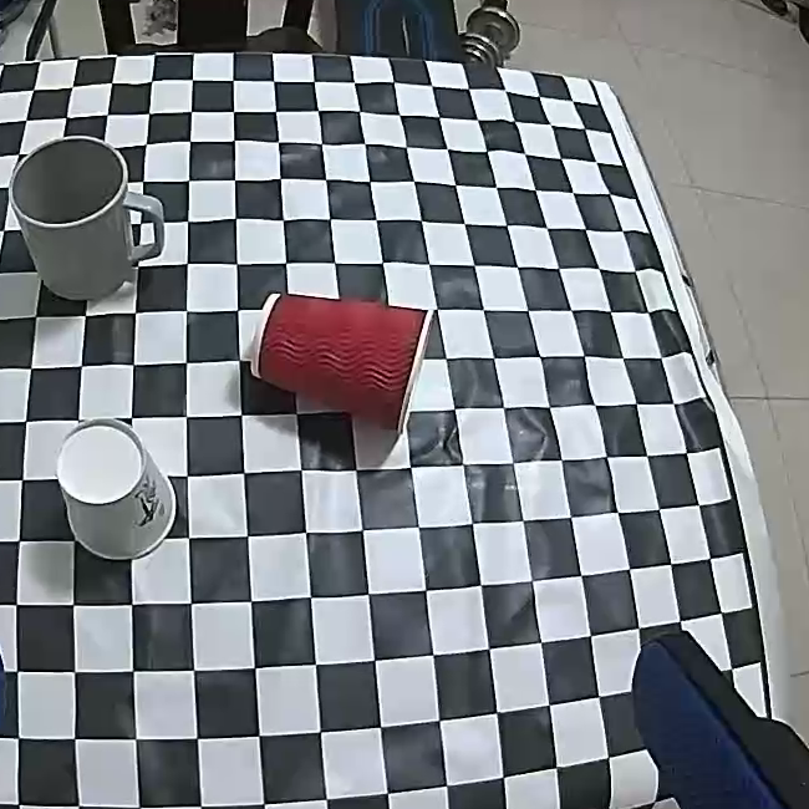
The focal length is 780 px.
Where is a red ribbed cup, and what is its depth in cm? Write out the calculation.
Location: (354, 356)
Endpoints: (259, 340), (417, 371)
Size in the image = √((417 - 259)² + (371 - 340)²) = 161 px
Actual size ≈ 12.0 cm
Distance from the camera = focal length × actual size / size in the image = 780 × 12.0 / 161 = 58.1 cm
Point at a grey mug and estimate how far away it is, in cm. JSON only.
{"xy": [70, 166], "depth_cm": 60.6}
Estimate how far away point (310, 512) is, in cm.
58.6
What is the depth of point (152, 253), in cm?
64.9
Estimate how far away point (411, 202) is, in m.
0.725
